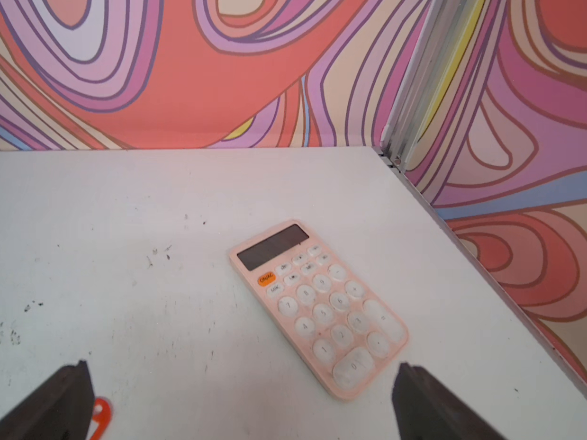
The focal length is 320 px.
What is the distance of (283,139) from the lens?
50.2 centimetres

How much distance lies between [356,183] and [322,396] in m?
0.266

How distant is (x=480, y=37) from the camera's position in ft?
1.368

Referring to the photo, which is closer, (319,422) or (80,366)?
(80,366)

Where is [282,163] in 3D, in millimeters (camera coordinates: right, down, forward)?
(-20, -74, 442)

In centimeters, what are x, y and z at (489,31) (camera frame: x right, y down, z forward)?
(22.7, -20.9, 40.4)

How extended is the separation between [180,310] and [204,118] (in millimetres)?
283

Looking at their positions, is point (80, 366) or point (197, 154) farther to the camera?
point (197, 154)

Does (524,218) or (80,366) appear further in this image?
(524,218)

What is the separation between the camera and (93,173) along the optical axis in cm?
35.8

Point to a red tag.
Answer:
(99, 417)

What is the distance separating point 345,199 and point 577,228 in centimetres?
20.8

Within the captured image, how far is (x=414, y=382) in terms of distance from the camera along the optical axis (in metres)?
0.093

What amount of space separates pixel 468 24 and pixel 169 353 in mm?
494

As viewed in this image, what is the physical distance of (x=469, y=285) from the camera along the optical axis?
33.5 centimetres

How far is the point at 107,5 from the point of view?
331 mm

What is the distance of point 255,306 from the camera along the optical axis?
0.890 ft

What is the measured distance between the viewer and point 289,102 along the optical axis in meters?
0.468

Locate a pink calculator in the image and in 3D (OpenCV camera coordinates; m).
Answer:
[320, 309], at (0.019, 0.067, 0.269)
